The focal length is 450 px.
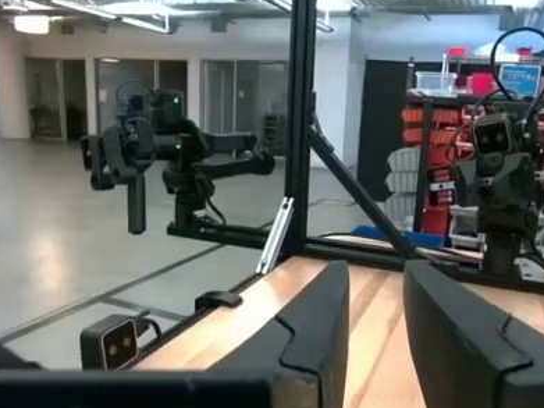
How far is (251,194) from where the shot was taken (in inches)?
163.67

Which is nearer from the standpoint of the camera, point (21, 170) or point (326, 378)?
point (326, 378)

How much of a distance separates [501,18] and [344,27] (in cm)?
173.4

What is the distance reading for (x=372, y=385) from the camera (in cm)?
44.0

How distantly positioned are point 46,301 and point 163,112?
7.532 ft

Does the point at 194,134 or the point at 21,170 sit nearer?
the point at 194,134

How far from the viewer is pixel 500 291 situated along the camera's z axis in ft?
2.173

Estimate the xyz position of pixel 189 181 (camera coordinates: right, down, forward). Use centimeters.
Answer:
(-15.6, -4.4, 90.4)

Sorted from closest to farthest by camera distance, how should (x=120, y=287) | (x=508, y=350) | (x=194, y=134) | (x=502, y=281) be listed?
(x=508, y=350), (x=502, y=281), (x=194, y=134), (x=120, y=287)

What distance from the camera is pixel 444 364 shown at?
7.5 cm

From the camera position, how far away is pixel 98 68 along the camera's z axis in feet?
18.624

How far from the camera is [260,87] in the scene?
5348mm

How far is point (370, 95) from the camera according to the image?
4.584m

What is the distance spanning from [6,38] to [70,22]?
2.614ft

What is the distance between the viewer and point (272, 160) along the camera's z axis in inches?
44.86

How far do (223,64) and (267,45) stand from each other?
58.4 centimetres

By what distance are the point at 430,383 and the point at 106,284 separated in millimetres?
3106

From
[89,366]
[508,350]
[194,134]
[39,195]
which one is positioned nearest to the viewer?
[508,350]

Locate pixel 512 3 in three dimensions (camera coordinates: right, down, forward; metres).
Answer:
(2.432, -2.035, 4.238)

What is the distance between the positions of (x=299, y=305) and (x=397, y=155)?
9.737 ft

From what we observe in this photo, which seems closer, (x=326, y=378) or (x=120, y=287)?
(x=326, y=378)

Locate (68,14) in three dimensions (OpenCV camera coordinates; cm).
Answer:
(-238.0, -224.6, 563.9)

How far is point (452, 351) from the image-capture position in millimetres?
71
